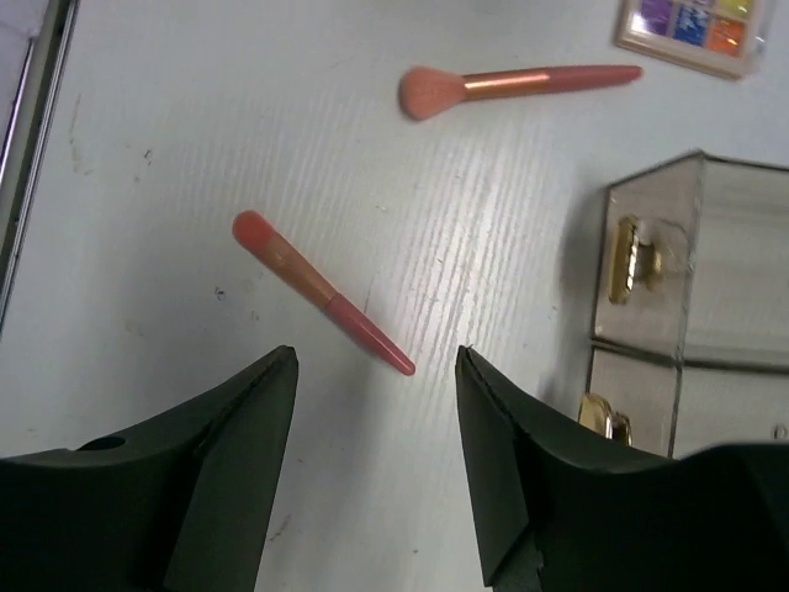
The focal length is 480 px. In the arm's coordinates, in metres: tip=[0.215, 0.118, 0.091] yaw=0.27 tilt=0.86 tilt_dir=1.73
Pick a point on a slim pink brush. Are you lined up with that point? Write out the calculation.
Slim pink brush: pixel (255, 234)
Spot straight below the gripper: (360, 333)
Error right in the image: about -0.049 m
Error up in the image: about 0.045 m
Image right, in the arm's axes = (cos(yaw), sin(yaw)) = (cos(0.27), sin(0.27)) = (0.964, 0.267)
Image up, in the arm's axes = (-sin(yaw), cos(yaw)) = (-0.267, 0.964)
Move = error right * image right + error up * image up = -0.049 * (0.964, 0.267) + 0.045 * (-0.267, 0.964) = (-0.059, 0.030) m
New position = tip + move = (0.215, 0.118) + (-0.059, 0.030) = (0.156, 0.148) m
Length of the move = sqrt((-0.059)^2 + 0.030^2) = 0.066 m
Lined up (within 0.02 m)? 0.066 >= 0.02, so no
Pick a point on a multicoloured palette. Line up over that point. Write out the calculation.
Multicoloured palette: pixel (710, 36)
Spot straight below the gripper: (360, 333)
Error right in the image: about 0.171 m
Error up in the image: about 0.146 m
Image right, in the arm's axes = (cos(yaw), sin(yaw)) = (cos(0.27), sin(0.27)) = (0.964, 0.267)
Image up, in the arm's axes = (-sin(yaw), cos(yaw)) = (-0.267, 0.964)
Move = error right * image right + error up * image up = 0.171 * (0.964, 0.267) + 0.146 * (-0.267, 0.964) = (0.126, 0.186) m
New position = tip + move = (0.215, 0.118) + (0.126, 0.186) = (0.341, 0.304) m
Length of the move = sqrt(0.126^2 + 0.186^2) = 0.225 m
Lined up to begin with (within 0.02 m)? 0.225 >= 0.02, so no
